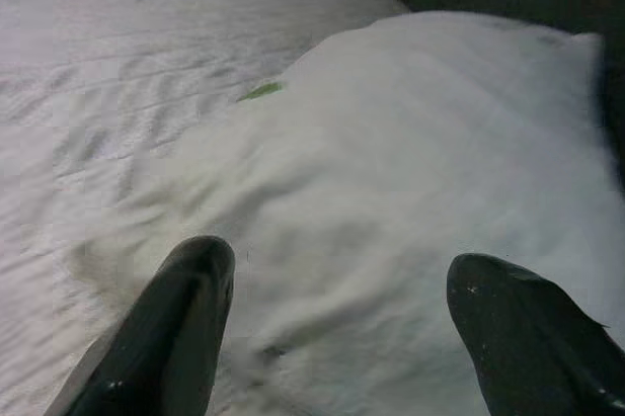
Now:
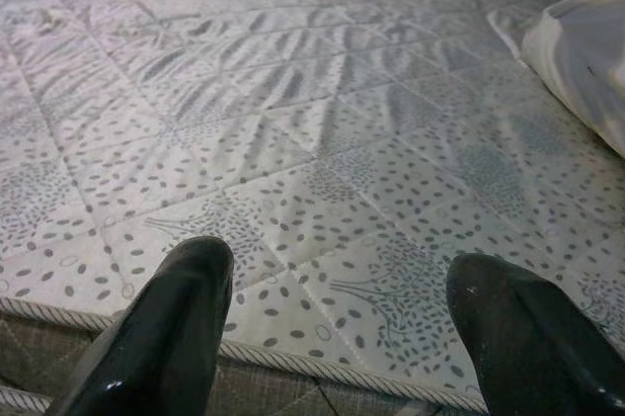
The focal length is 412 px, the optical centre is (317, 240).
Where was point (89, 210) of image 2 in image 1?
out of view
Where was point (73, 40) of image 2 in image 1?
out of view
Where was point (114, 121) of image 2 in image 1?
out of view
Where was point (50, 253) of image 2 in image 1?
out of view
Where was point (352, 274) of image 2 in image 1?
hidden
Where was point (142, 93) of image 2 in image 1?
out of view
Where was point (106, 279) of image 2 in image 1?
out of view
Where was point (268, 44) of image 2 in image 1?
[73, 101]
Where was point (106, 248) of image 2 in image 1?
out of view
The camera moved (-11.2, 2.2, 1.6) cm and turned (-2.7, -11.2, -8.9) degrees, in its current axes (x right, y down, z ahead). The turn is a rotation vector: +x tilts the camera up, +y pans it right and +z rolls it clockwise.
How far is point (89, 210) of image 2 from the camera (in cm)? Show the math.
Same point in image 1: out of view, so can't triangulate
Depth ≈ 31.0 cm
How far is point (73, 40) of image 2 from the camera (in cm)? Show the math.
Same point in image 1: out of view, so can't triangulate
Depth ≈ 51.6 cm
